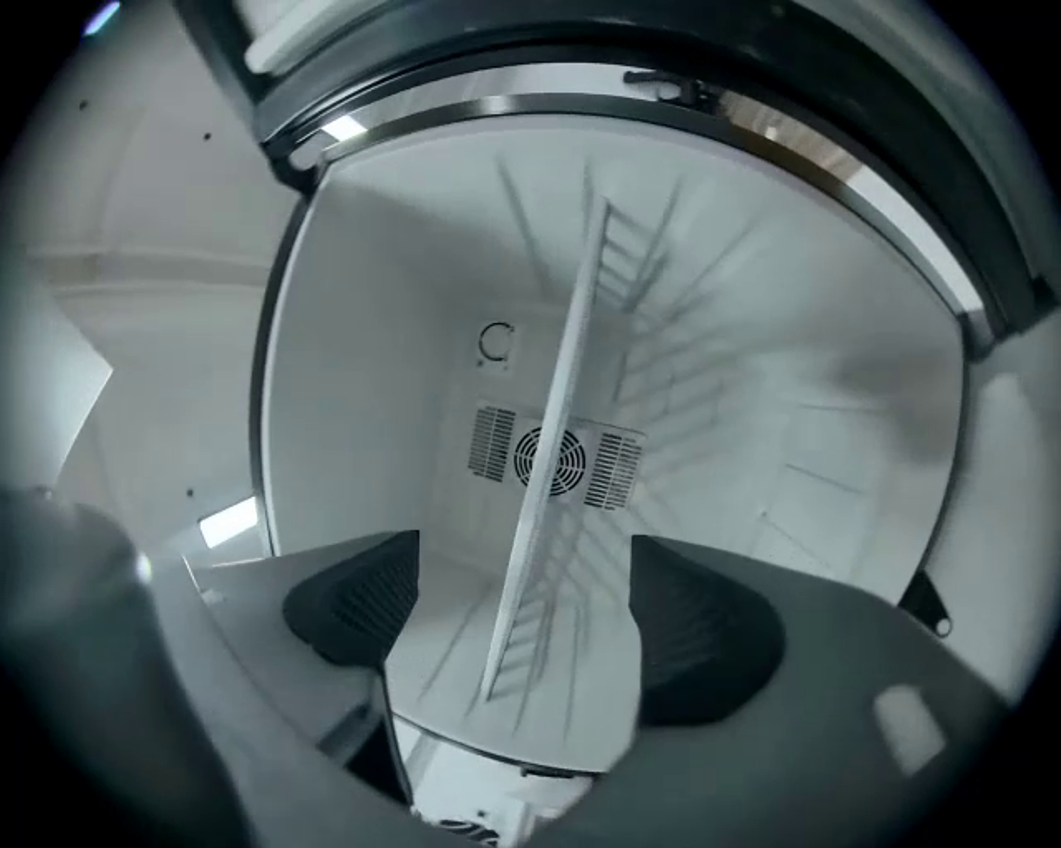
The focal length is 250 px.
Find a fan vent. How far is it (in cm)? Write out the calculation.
Pixel: (491, 438)
Edge pixels: (485, 477), (497, 407)
Span in the image = √((497 - 485)² + (477 - 407)²) = 71 px
Physical span ≈ 8.8 cm
Distance = focal length × physical span / span in the image = 250 × 8.8 / 71 = 31.0 cm
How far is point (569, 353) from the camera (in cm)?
10.4
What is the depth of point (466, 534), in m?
0.313
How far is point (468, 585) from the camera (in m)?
0.279
